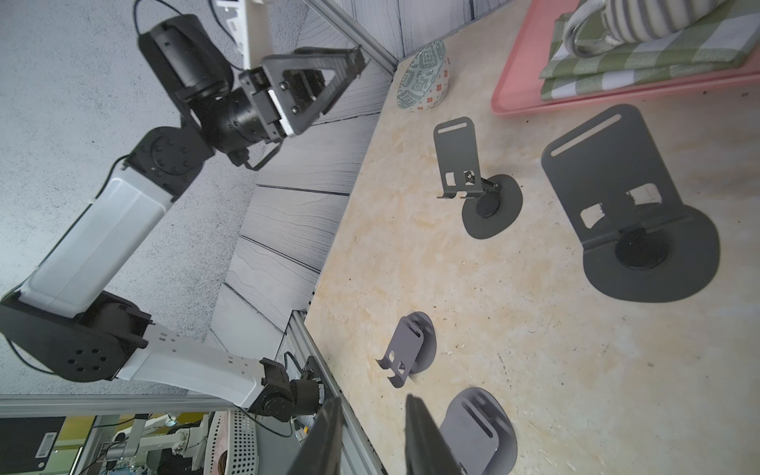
In the gripper's forward direction, the gap from the tips to the grey stand at x=410, y=353 measures 0.217 meters.
Seen from the wrist camera, the grey stand at x=410, y=353 is offset from the fingertips by 0.048 meters to the right.
